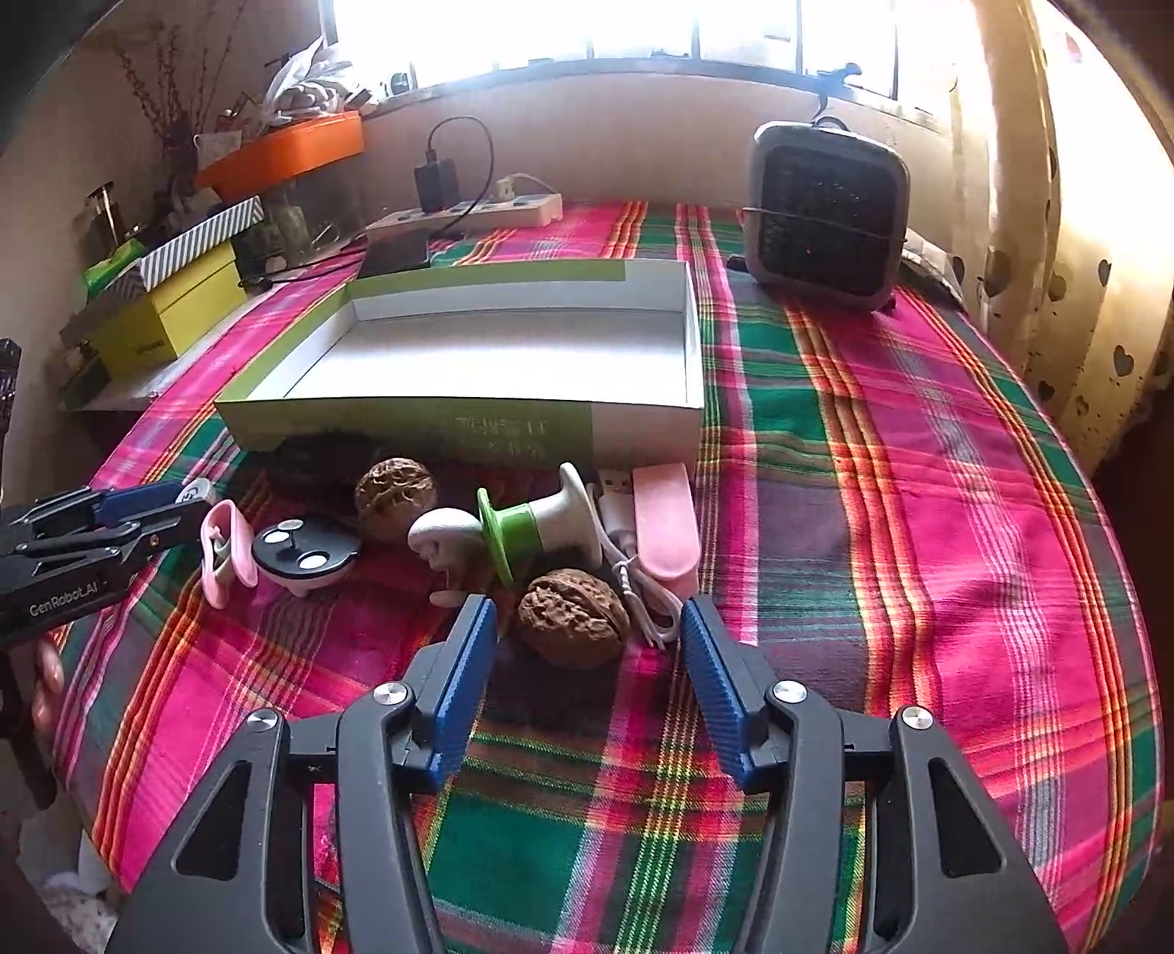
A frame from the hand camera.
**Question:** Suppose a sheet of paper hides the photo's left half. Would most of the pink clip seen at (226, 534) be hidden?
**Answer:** yes

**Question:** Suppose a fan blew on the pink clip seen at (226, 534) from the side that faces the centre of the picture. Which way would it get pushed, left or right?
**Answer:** left

